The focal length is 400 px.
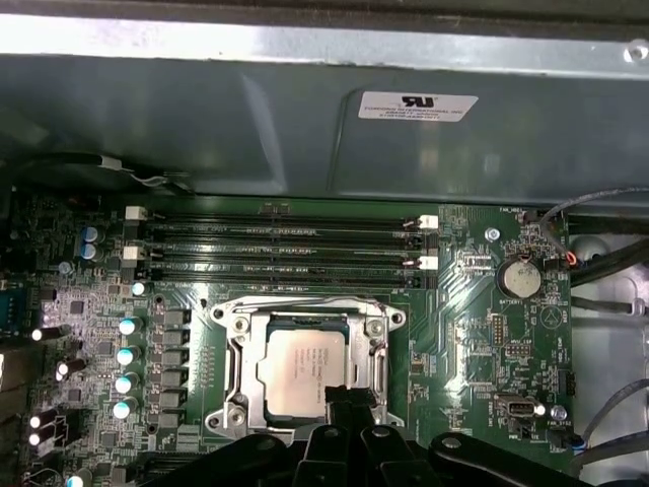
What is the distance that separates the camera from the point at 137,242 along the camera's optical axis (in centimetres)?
20.0

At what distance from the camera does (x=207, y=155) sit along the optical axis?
0.549ft

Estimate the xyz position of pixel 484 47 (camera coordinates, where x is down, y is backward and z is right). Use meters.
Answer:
(-0.036, -0.070, 0.028)

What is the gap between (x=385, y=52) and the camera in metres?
0.070

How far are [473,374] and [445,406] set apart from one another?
2.2 centimetres

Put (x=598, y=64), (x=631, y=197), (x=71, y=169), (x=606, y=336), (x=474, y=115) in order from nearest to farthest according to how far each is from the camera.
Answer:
(x=598, y=64) → (x=474, y=115) → (x=71, y=169) → (x=631, y=197) → (x=606, y=336)

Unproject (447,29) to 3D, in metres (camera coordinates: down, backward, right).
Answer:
(-0.039, -0.070, 0.022)

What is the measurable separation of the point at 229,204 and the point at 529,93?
0.511ft

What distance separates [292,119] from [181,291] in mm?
128

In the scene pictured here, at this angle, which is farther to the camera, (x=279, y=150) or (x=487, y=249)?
(x=487, y=249)

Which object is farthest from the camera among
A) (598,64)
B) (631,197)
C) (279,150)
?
(631,197)

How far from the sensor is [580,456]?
7.54 inches

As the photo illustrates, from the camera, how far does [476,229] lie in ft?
0.720

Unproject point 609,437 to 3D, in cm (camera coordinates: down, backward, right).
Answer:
(10.7, -22.5, 16.2)

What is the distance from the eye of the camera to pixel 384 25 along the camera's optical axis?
7.0 cm

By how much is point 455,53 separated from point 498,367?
18.7 cm

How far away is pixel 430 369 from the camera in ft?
0.695

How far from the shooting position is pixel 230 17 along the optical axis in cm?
6.9

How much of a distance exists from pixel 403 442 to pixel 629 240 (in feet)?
0.700

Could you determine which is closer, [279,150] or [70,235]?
[279,150]

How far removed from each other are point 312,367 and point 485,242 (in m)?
0.114

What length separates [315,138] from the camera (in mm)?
137

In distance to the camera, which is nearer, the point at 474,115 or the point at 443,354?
the point at 474,115
